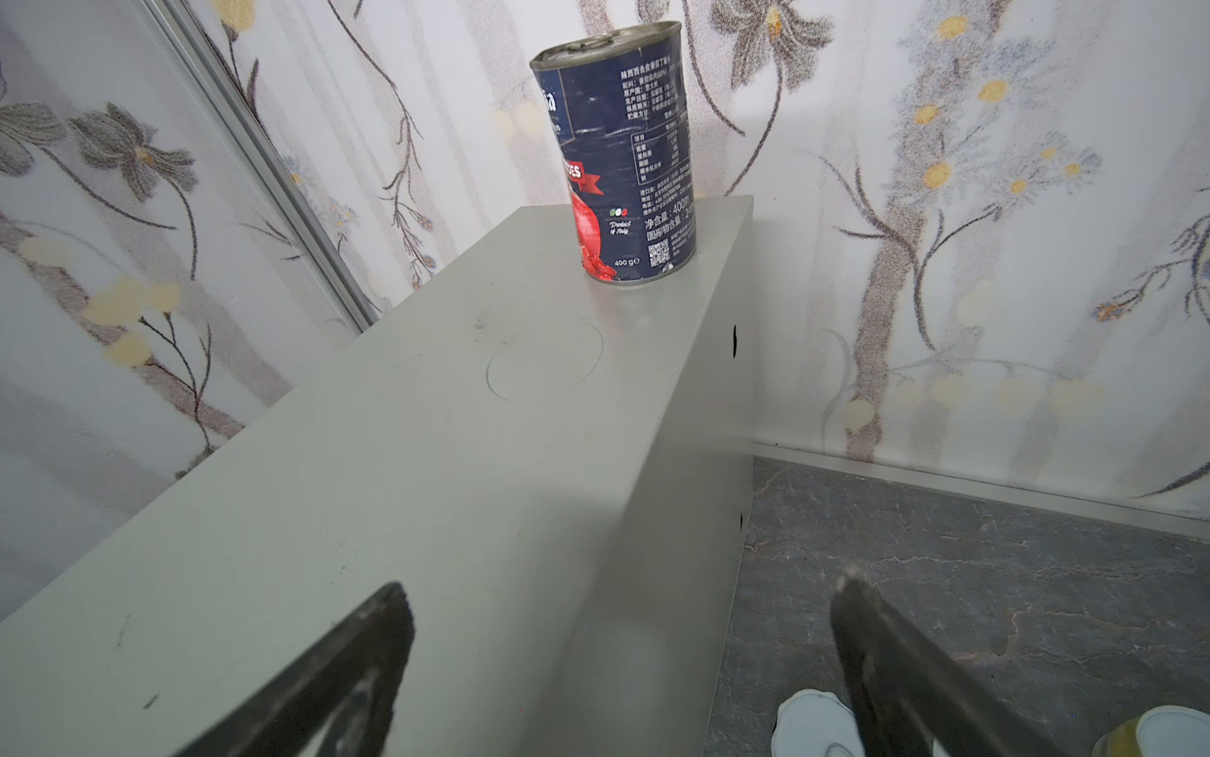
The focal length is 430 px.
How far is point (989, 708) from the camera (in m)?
0.061
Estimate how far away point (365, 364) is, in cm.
24.4
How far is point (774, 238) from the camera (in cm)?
44.7
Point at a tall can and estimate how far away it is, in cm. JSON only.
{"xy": [615, 163], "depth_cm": 21.0}
